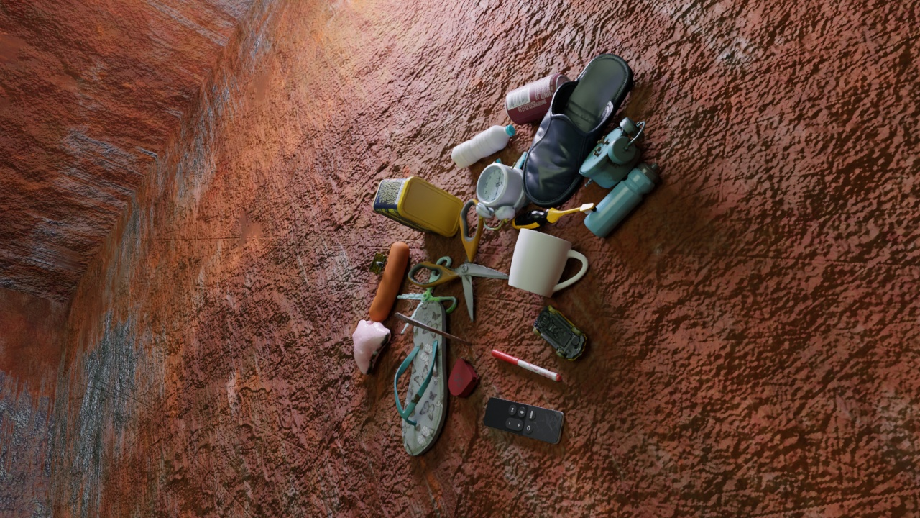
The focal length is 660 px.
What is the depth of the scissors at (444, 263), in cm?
116.5
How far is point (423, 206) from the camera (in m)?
1.192
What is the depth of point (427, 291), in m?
1.211
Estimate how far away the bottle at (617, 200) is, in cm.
95.0
